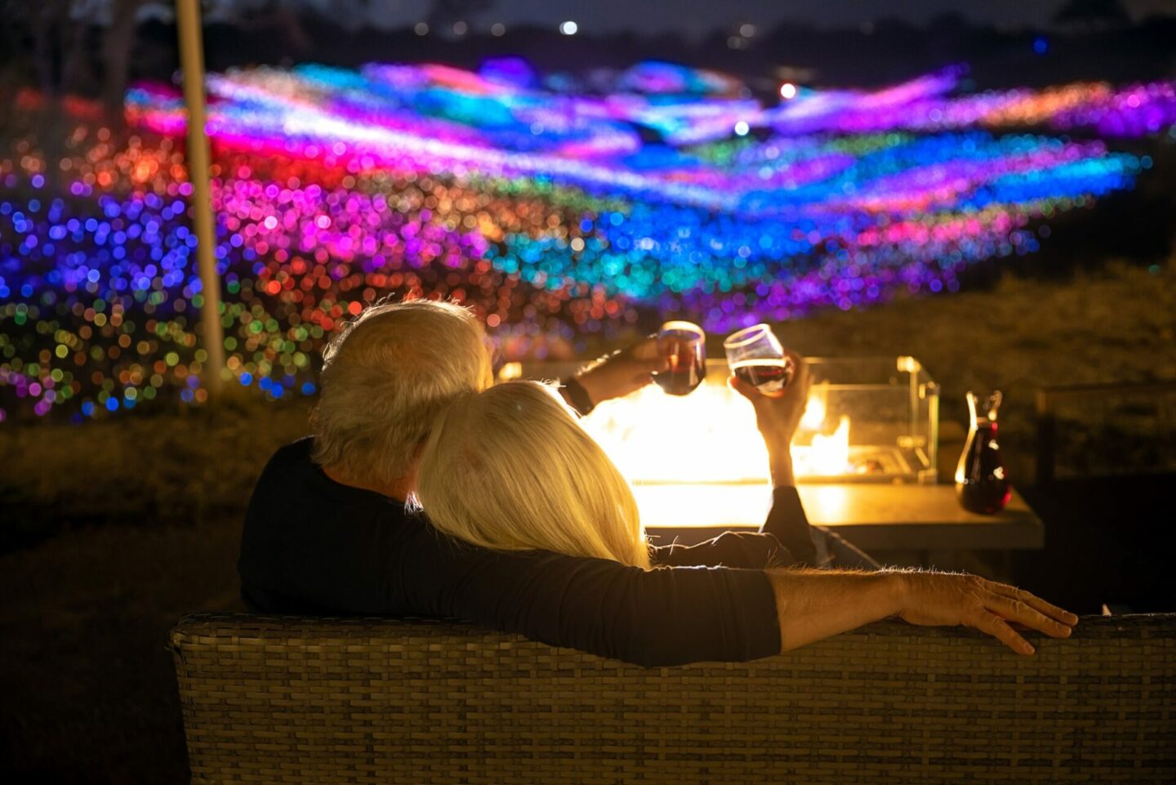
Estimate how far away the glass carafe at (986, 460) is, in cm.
242.2
